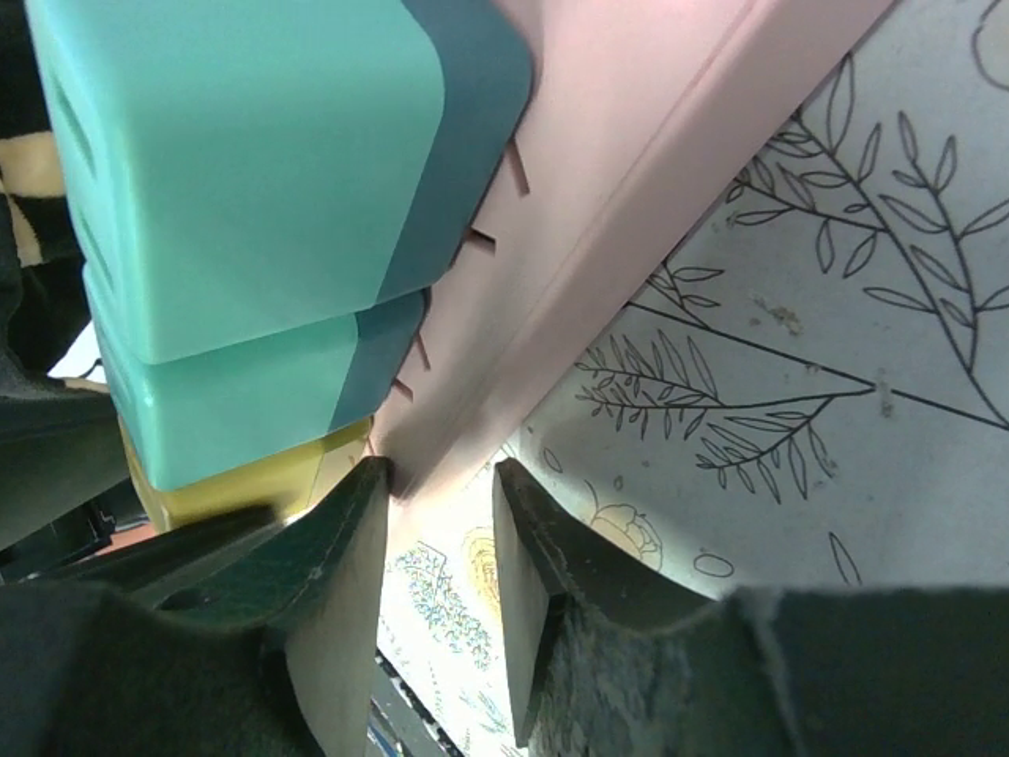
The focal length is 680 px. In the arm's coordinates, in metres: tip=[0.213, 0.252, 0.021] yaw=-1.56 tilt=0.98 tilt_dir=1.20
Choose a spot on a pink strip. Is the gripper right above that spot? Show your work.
Pink strip: at (590, 190)
Spot straight below the gripper: (441, 470)
Gap right in the picture ≈ 0.043 m
Gap up in the picture ≈ 0.073 m
Picture right, in the arm's axes = (cos(yaw), sin(yaw)) = (cos(-1.56), sin(-1.56)) = (0.011, -1.000)
Picture up, in the arm's axes = (-sin(yaw), cos(yaw)) = (1.000, 0.011)
Move = gap right · picture right + gap up · picture up = 0.043 · (0.011, -1.000) + 0.073 · (1.000, 0.011) = (0.073, -0.042) m
Target = tip + move = (0.213, 0.252) + (0.073, -0.042) = (0.286, 0.210) m
Length of the move = √(0.073² + (-0.042)²) = 0.084 m
Lined up (within 0.02 m)? 0.084 ≥ 0.02, so no
